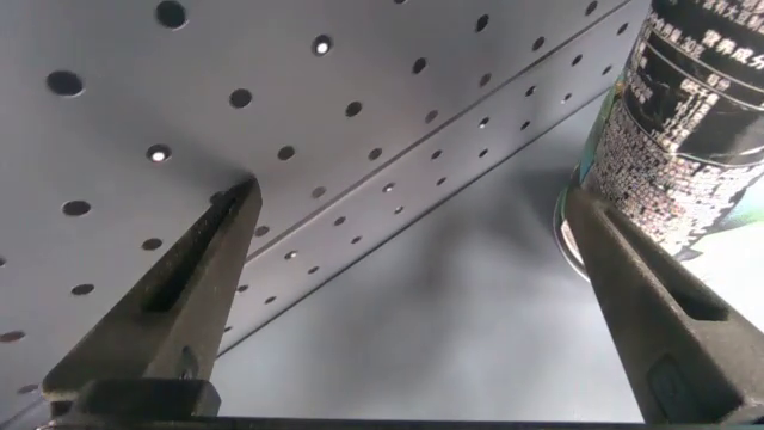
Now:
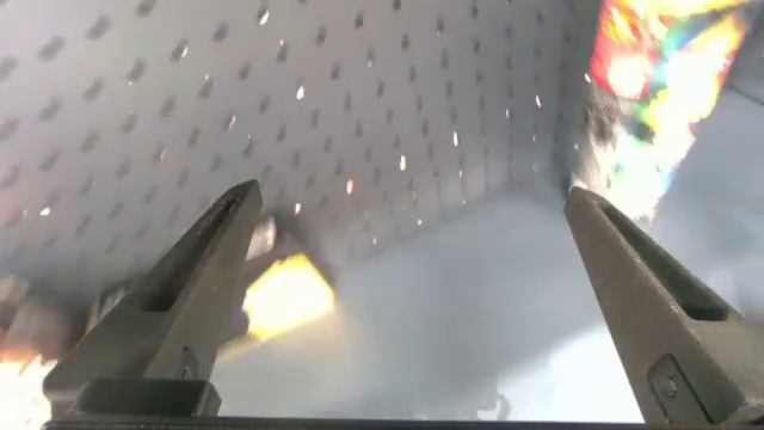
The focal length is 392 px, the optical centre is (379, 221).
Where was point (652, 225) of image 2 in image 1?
[741, 228]
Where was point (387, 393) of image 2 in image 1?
out of view
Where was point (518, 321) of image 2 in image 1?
out of view
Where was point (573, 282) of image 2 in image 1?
[605, 384]
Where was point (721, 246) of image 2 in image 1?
out of view
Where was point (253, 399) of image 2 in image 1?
out of view
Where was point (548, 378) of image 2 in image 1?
out of view
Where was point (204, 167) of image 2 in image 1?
out of view
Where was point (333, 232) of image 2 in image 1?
hidden
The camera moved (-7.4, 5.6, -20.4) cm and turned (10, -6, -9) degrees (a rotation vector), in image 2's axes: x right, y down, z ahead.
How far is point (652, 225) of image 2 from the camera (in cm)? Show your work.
Same point in image 1: (741, 228)
Lens distortion: small
Corrected for the turn = (741, 228) rotated by (-10, 6, 9) degrees = (828, 371)
Parallax in x = 828 - 652 = 176 px
Pixels from centre = 828 - 379 = 449 px
Depth = (focal length * move right - pixels from centre * move ahead) / parallax = (392 * (-7.4) - 449 * (-20.4)) / 176 = (-2900.8 - (-9159.6)) / 176 = 6258.8 / 176 = 35.6 cm
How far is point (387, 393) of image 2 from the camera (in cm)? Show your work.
Same point in image 1: out of view, so can't triangulate
Depth by eye: about 32.1 cm
